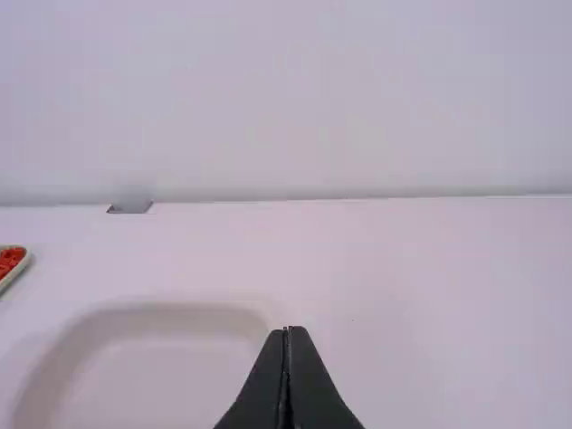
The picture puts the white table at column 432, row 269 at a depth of 42.2 centimetres.
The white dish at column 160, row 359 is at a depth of 31.5 centimetres.
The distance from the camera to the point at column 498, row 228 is 49.6 centimetres.
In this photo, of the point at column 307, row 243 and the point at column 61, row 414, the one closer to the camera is the point at column 61, row 414.
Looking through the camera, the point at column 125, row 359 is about 31.6 centimetres away.
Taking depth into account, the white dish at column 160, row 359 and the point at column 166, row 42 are 40.7 centimetres apart.
